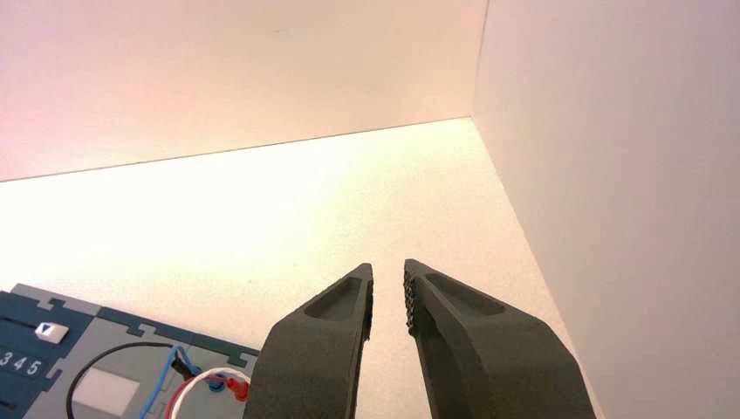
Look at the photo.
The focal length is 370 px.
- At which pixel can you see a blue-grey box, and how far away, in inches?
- [113, 337], 12.3 inches
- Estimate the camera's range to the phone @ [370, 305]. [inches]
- I'd need a view that shows the phone, and this one doesn't.
